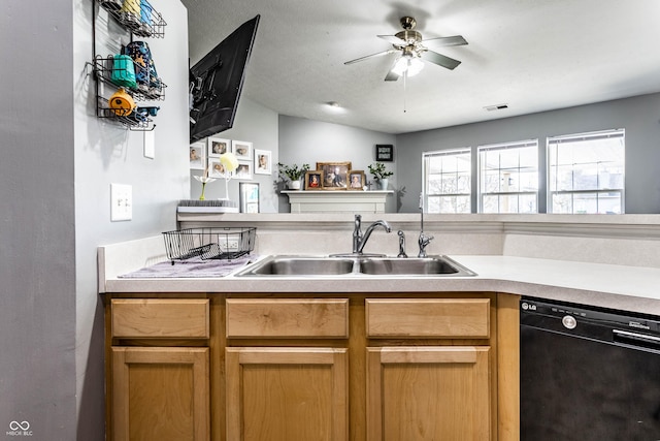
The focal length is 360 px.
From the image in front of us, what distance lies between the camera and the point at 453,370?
1.16 meters

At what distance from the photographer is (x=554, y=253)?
158 cm

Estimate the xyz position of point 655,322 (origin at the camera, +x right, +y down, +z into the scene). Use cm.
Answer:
(83, 26, 91)

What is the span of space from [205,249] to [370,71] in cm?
306

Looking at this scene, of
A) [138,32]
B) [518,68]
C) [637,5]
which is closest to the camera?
[138,32]

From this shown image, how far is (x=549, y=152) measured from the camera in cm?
513

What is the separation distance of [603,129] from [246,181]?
4.85 metres

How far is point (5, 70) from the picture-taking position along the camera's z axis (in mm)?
1015

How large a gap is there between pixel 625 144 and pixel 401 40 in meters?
3.49

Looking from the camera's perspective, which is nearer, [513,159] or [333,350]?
[333,350]

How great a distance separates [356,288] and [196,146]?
4.00m

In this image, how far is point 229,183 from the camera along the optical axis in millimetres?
4781

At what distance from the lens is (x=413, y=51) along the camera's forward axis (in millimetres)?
3047

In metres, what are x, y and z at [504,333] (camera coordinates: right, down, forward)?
(0.56, 0.36, 1.15)

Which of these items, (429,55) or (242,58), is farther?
(429,55)

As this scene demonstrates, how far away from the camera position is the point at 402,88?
173 inches

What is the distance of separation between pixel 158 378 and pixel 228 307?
33cm

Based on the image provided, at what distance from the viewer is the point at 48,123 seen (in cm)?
102

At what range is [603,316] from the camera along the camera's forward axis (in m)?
0.97

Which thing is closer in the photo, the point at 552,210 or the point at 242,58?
the point at 242,58

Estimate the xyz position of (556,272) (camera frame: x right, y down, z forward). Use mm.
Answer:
(815, 186, 1286)

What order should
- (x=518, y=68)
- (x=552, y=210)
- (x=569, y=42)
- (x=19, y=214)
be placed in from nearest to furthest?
(x=19, y=214)
(x=569, y=42)
(x=518, y=68)
(x=552, y=210)

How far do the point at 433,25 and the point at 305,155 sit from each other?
3083 millimetres
